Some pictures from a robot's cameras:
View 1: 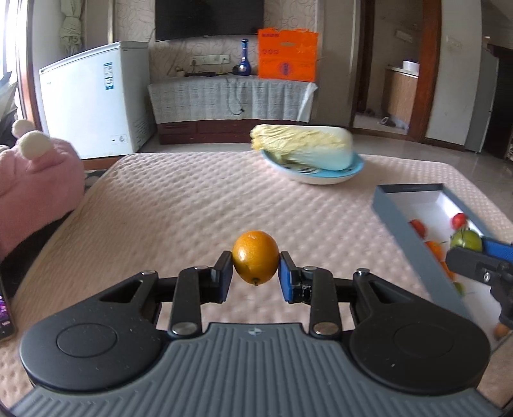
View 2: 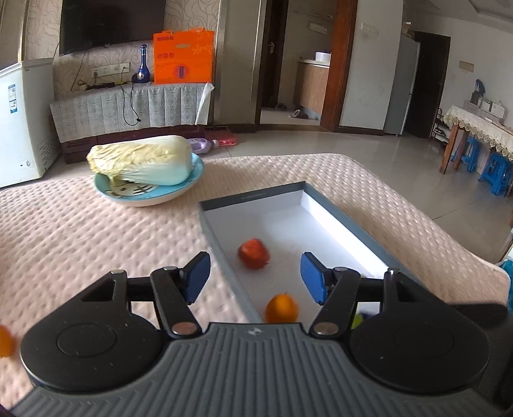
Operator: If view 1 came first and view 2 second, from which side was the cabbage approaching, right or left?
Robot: right
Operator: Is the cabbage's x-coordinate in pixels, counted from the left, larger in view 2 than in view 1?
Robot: no
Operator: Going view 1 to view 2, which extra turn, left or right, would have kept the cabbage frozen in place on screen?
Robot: left
